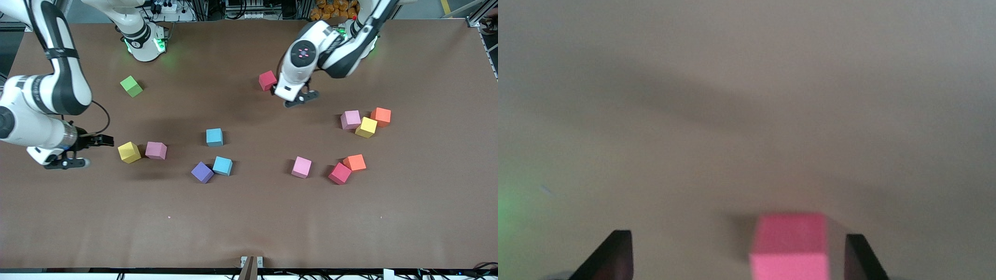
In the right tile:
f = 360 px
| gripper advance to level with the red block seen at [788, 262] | 11 centimeters. |
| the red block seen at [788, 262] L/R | Right. |
